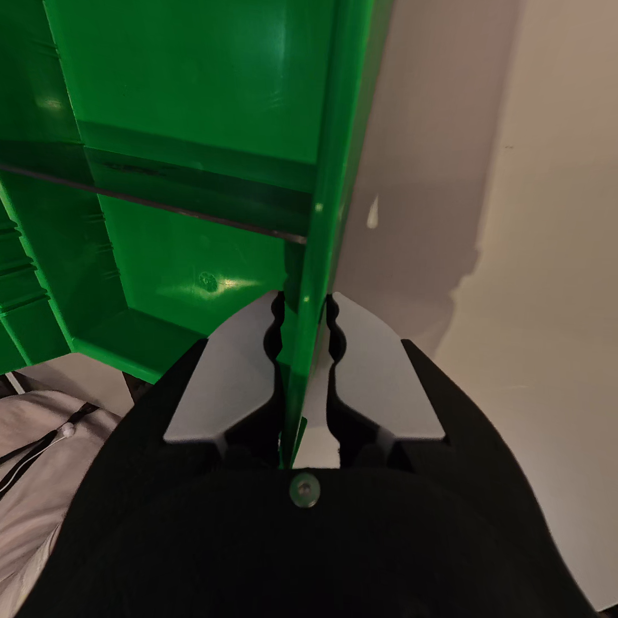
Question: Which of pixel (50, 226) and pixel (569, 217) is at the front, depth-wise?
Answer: Pixel (569, 217).

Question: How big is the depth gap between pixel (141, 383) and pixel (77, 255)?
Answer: 8.8 cm.

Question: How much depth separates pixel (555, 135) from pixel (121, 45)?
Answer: 3.3 cm.

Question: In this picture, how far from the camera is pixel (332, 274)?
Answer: 12.7 cm.

